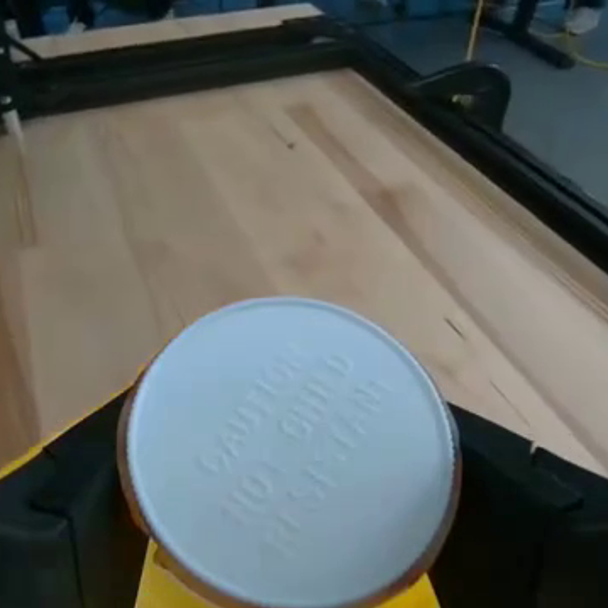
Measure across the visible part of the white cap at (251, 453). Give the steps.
Real size ≈ 4.1 cm
Endpoints: (126, 453), (456, 453)
Size in pixels = 456 − 126 = 330 px
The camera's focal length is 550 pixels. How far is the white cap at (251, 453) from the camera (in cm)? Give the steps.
Depth = focal length × real size ÷ size in pixels = 550 × 4.1 ÷ 330 = 6.8 cm
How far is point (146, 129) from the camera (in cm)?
43.6
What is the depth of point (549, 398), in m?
0.254
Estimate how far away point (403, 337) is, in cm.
28.2
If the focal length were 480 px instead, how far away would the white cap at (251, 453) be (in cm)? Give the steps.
Depth = focal length × real size ÷ size in pixels = 480 × 4.1 ÷ 330 = 6.0 cm
